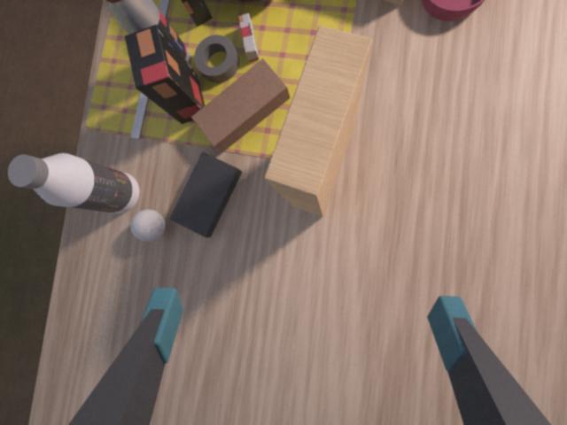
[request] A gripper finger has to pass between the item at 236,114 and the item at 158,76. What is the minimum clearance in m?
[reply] 0.004
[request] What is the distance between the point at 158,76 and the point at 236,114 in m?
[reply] 0.096
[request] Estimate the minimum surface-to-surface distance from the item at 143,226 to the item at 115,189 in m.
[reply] 0.023
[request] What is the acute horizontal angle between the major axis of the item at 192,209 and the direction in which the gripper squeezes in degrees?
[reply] 66
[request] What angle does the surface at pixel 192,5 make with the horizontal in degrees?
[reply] 90
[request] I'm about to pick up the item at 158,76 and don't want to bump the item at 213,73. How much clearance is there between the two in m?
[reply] 0.006
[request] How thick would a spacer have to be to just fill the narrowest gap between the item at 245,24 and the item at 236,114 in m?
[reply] 0.020
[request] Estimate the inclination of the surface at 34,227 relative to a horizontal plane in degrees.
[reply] 0
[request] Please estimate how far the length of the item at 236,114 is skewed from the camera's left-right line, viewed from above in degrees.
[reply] 37
